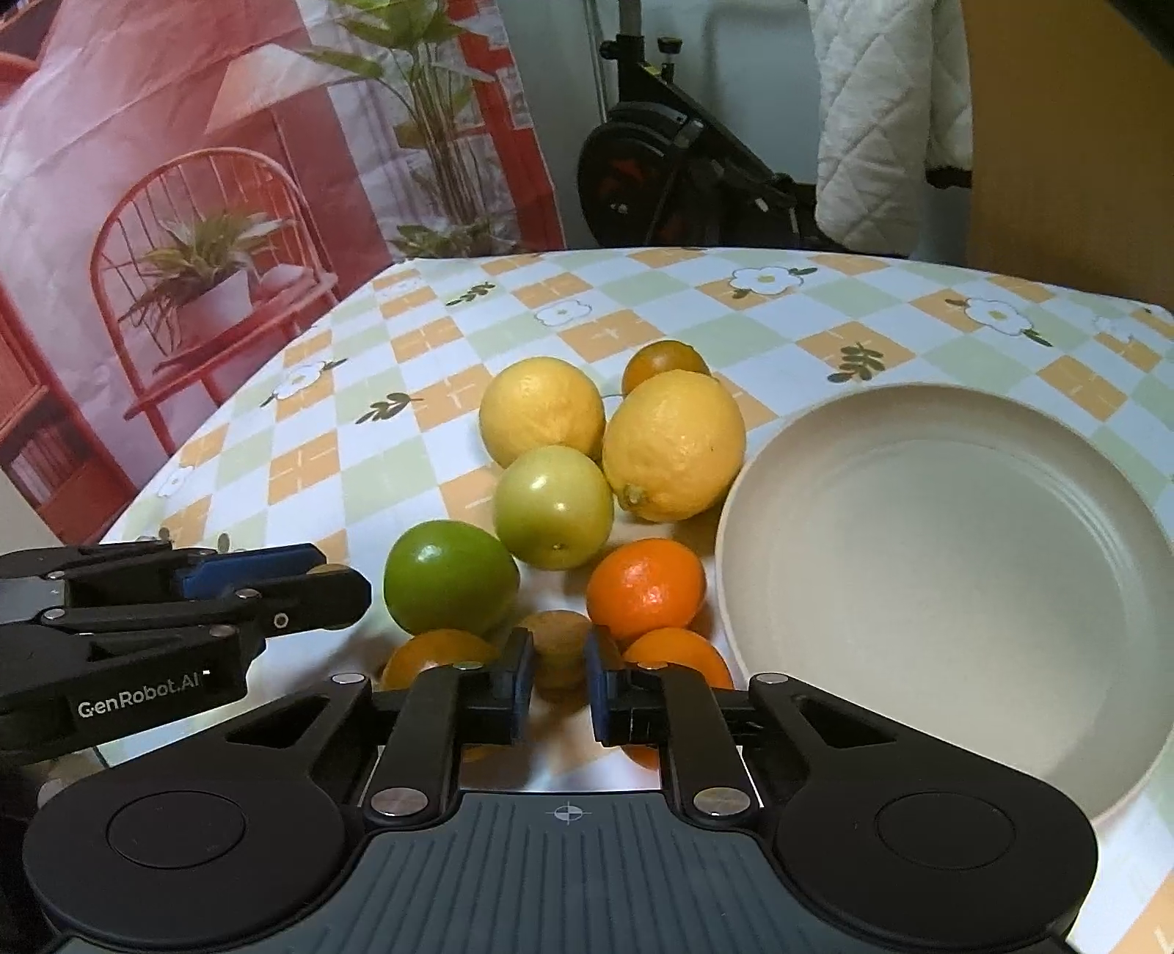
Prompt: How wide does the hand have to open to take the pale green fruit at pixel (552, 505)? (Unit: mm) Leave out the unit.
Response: 46

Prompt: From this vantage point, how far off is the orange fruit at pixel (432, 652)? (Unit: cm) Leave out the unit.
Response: 14.6

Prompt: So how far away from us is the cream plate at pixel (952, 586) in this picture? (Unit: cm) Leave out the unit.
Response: 16.7

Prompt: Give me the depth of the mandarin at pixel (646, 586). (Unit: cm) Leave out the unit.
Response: 17.5

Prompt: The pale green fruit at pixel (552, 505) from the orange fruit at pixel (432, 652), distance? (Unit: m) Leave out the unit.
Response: 0.075

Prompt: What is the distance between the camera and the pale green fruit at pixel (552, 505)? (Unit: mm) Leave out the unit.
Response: 200

